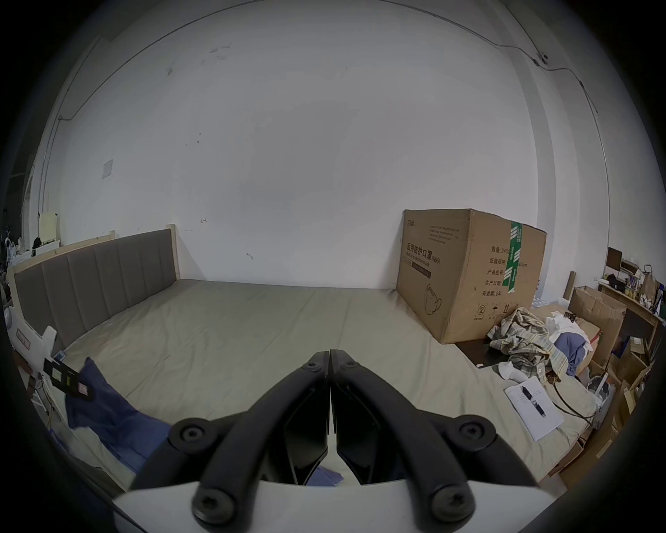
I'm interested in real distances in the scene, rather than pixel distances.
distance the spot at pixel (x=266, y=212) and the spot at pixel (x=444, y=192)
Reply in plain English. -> Straight-line distance, the spot at pixel (x=266, y=212) to the spot at pixel (x=444, y=192): 44 in.
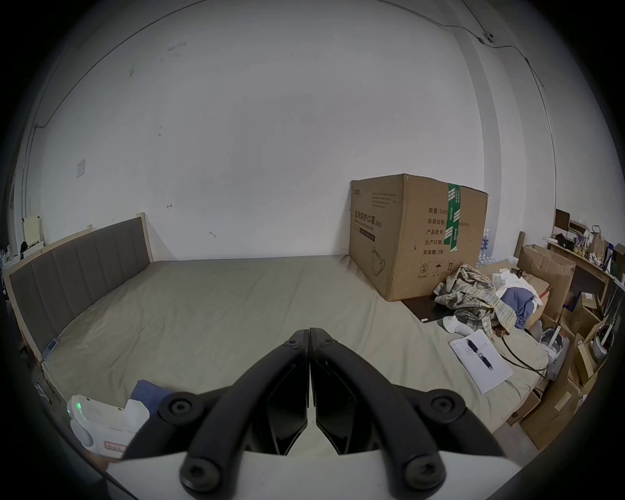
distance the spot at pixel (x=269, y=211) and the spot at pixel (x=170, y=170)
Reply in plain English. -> Straight-line distance, the spot at pixel (x=269, y=211) to the spot at pixel (x=170, y=170): 31 in.
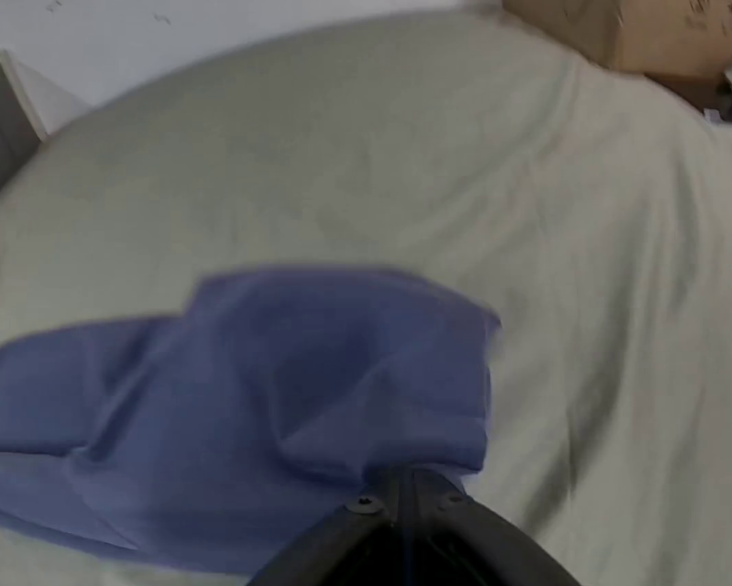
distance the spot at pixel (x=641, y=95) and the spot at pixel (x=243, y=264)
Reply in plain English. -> Straight-line distance, the spot at pixel (x=641, y=95) to the spot at pixel (x=243, y=264): 20 in.
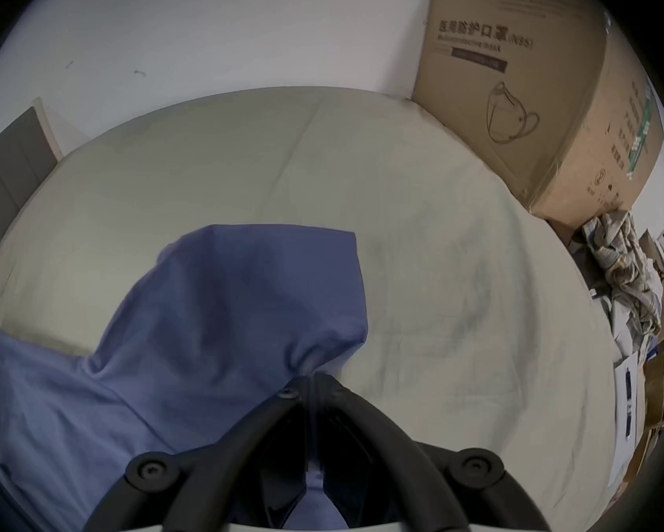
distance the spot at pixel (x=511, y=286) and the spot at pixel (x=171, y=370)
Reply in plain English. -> Straight-line distance, the spot at pixel (x=511, y=286) to the spot at pixel (x=171, y=370): 11 in.
